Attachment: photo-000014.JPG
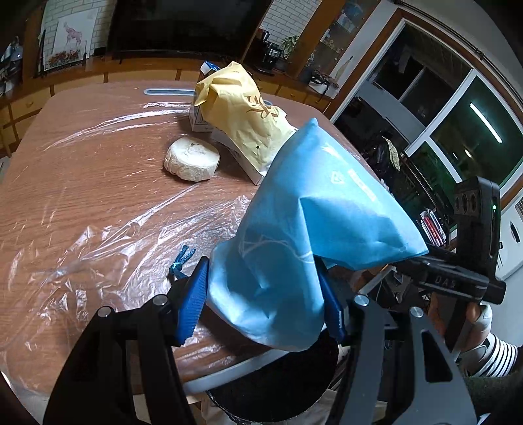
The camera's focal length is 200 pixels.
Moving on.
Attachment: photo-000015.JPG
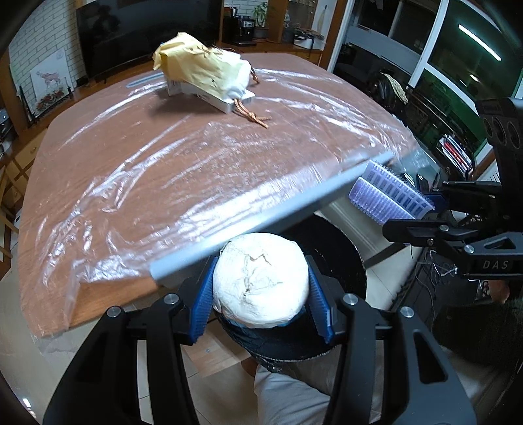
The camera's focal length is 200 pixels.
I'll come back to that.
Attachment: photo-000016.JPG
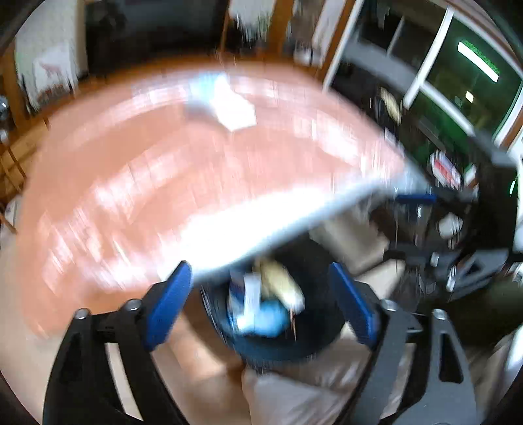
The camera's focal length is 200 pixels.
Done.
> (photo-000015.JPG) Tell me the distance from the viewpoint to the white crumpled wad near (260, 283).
about 0.082 metres
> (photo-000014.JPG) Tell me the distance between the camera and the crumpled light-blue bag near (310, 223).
about 0.082 metres
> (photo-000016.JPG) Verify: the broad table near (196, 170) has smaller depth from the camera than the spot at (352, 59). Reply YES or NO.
YES
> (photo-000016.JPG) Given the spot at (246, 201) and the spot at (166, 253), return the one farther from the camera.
the spot at (246, 201)
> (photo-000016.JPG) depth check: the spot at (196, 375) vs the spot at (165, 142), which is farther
the spot at (196, 375)
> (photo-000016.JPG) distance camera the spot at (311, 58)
about 1.820 metres
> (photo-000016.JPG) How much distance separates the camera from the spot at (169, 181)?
about 0.193 metres
